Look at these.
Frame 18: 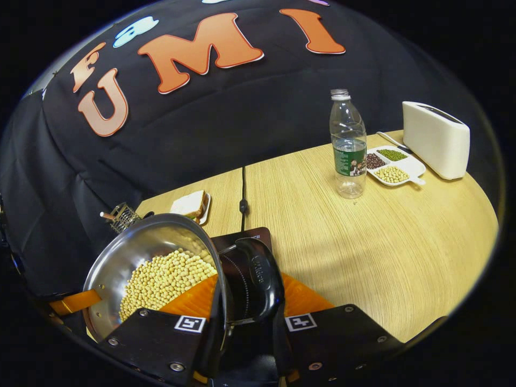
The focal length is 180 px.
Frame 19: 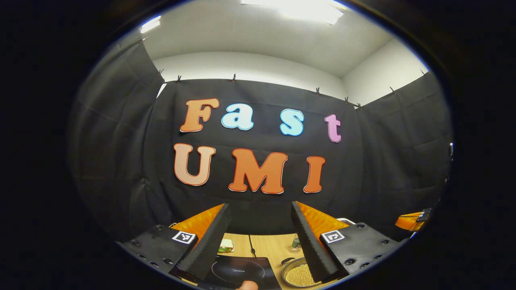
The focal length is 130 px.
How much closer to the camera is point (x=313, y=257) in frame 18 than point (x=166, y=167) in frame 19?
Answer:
535 mm
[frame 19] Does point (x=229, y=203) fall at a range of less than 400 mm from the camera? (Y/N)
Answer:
N
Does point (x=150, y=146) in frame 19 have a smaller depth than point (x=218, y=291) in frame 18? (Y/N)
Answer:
N
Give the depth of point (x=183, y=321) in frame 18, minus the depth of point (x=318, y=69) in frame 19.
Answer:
-2051 mm
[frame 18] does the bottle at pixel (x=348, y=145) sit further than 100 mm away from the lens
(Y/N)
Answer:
Y
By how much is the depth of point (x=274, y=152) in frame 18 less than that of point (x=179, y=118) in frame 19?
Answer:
294 mm
